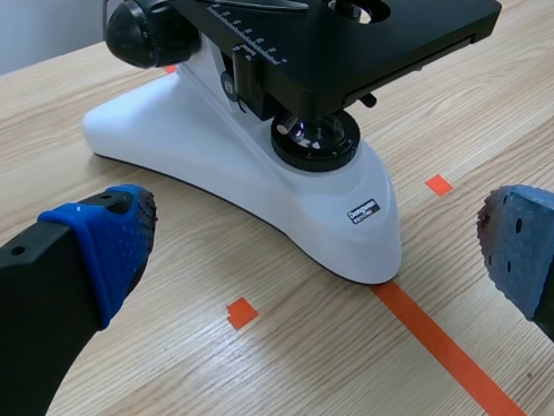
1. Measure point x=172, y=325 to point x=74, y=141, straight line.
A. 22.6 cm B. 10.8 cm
A
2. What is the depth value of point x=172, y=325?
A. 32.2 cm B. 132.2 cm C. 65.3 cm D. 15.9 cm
A
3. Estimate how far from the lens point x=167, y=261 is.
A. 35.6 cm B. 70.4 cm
A
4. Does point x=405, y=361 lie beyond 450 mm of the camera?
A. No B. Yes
A
